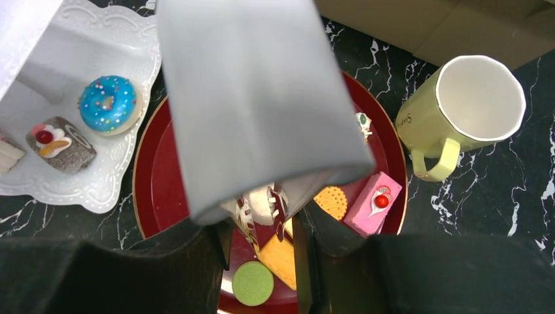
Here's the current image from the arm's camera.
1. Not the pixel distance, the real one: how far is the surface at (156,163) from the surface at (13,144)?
0.164 m
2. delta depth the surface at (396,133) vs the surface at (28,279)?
0.297 m
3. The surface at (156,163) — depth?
0.328 m
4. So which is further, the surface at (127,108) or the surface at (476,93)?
The surface at (127,108)
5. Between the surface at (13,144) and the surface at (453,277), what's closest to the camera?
The surface at (453,277)
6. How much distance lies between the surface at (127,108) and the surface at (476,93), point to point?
0.348 m
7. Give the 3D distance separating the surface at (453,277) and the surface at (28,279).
0.046 m
